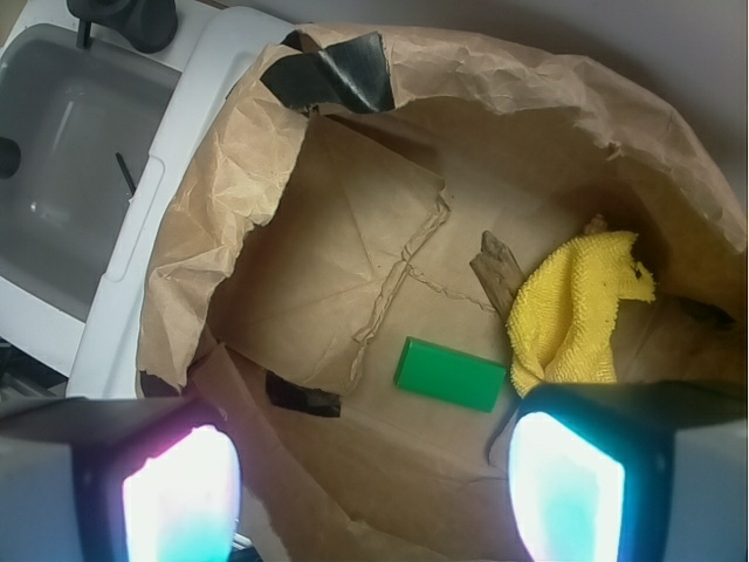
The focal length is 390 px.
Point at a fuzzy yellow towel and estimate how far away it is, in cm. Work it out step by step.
Pixel: (576, 308)
Opposite edges: (507, 321), (656, 299)
Span in the image = sqrt((656 - 507)^2 + (321 - 299)^2) = 151 px
Actual span ≈ 7.7 cm
Distance from the camera = focal length * actual span / span in the image = 390 * 7.7 / 151 = 19.9 cm
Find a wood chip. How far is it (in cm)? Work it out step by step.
Pixel: (497, 269)
Opposite edges: (481, 283), (516, 263)
Span in the image = sqrt((516 - 481)^2 + (283 - 263)^2) = 40 px
Actual span ≈ 2.3 cm
Distance from the camera = focal length * actual span / span in the image = 390 * 2.3 / 40 = 22.4 cm
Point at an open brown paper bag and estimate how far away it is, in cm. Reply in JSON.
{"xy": [350, 234], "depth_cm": 23.4}
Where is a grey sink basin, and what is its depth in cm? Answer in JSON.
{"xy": [69, 165], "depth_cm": 31.9}
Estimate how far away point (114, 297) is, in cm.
24.2
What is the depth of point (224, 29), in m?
0.227
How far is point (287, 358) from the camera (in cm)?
23.7
